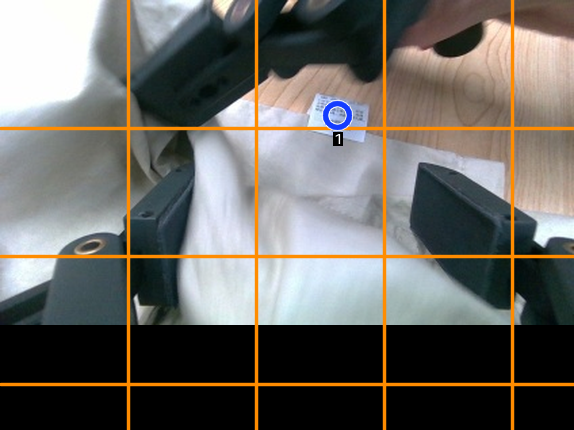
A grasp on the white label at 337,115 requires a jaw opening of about 3.0 centimetres.
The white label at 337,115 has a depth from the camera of 14.8 centimetres.
